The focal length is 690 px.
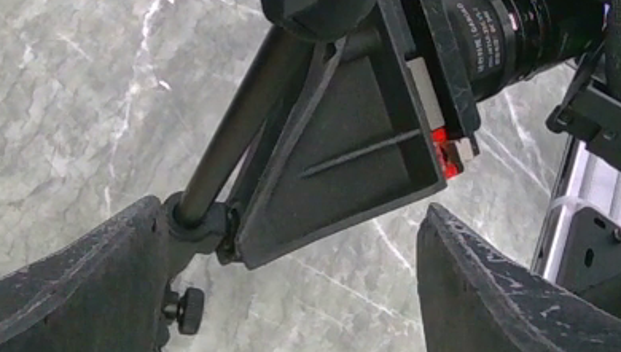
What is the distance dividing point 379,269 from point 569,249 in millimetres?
153

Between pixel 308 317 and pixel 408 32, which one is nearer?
pixel 408 32

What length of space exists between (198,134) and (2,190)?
0.390 feet

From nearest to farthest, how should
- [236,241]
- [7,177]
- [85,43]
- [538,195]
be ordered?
[236,241], [7,177], [85,43], [538,195]

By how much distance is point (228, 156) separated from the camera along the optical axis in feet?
0.70

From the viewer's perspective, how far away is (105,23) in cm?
44.9

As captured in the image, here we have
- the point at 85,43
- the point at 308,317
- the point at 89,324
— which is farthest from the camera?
the point at 85,43

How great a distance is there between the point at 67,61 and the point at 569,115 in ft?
0.97

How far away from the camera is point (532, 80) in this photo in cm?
58.1

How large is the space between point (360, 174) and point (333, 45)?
48mm

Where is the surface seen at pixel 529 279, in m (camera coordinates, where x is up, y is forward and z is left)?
(-0.015, 0.102, -0.032)

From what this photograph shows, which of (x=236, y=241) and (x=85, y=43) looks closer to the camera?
(x=236, y=241)

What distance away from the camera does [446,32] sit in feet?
0.82

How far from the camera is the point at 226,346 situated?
0.38 m

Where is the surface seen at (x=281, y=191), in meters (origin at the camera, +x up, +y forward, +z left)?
(-0.005, 0.240, 0.010)

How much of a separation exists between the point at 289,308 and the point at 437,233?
287 millimetres

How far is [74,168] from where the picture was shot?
0.40 m

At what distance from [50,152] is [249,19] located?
0.18 m

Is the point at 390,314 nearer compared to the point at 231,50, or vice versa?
the point at 390,314

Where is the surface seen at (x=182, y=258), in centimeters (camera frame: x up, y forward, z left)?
(-3.0, 25.2, 4.6)

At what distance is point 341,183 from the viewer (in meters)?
0.25

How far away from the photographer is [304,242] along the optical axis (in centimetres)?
24.7

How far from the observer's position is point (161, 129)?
42.8cm
